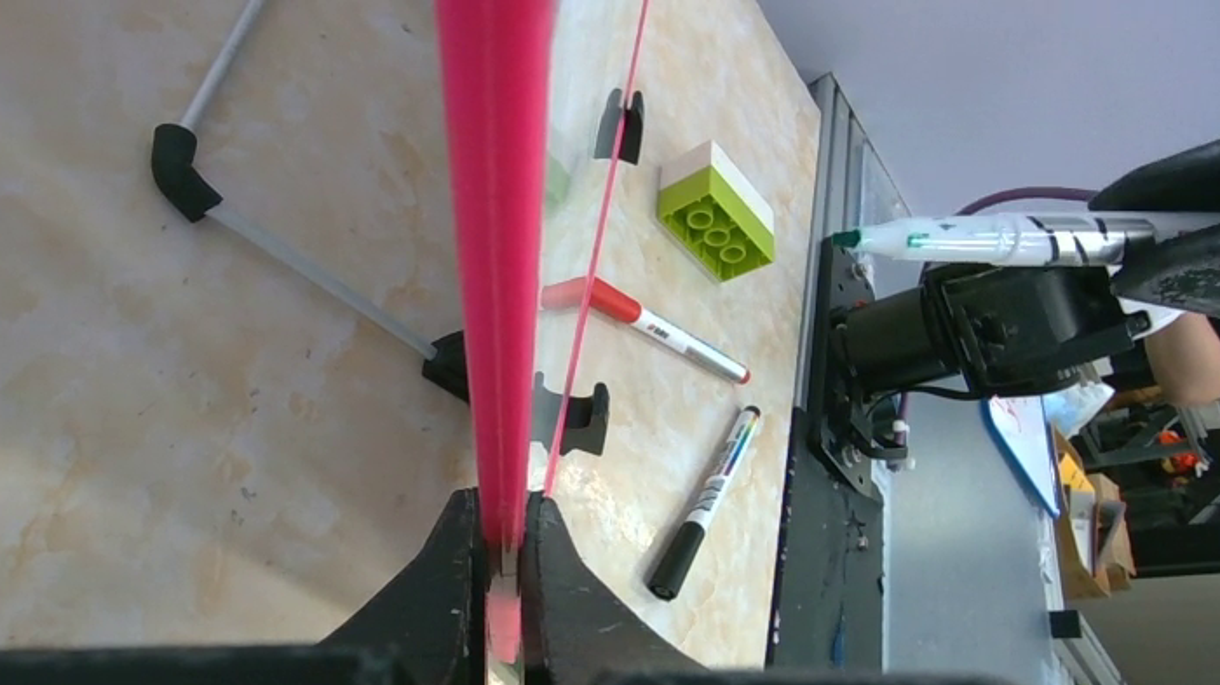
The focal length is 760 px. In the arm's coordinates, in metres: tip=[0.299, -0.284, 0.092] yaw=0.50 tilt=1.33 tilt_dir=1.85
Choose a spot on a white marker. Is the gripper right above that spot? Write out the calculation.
White marker: pixel (1041, 239)
Going straight down, the gripper lands at: (304, 569)
Error right in the picture ≈ 0.059 m
Error up in the picture ≈ 0.048 m
Picture right, in the arm's axes = (cos(yaw), sin(yaw)) = (cos(0.50), sin(0.50)) = (0.878, 0.479)
Picture up, in the arm's axes = (-sin(yaw), cos(yaw)) = (-0.479, 0.878)
Move = error right × picture right + error up × picture up = 0.059 × (0.878, 0.479) + 0.048 × (-0.479, 0.878) = (0.029, 0.070) m
New position = tip + move = (0.299, -0.284) + (0.029, 0.070) = (0.328, -0.214) m
Distance to move = √(0.029² + 0.070²) = 0.076 m
Lined up (within 0.02 m)? 0.076 ≥ 0.02, so no
